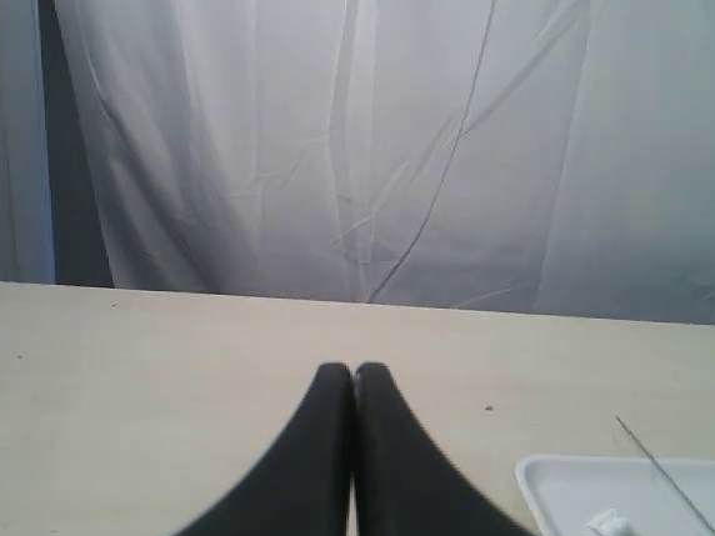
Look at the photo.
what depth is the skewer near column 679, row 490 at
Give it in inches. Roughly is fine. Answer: 18
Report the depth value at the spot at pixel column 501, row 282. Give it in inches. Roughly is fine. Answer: 33
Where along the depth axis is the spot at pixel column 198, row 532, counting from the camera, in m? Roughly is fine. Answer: 0.07
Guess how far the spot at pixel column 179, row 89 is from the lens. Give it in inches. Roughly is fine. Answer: 30
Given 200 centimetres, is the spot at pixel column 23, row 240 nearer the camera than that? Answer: yes
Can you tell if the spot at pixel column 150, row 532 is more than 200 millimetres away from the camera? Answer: yes
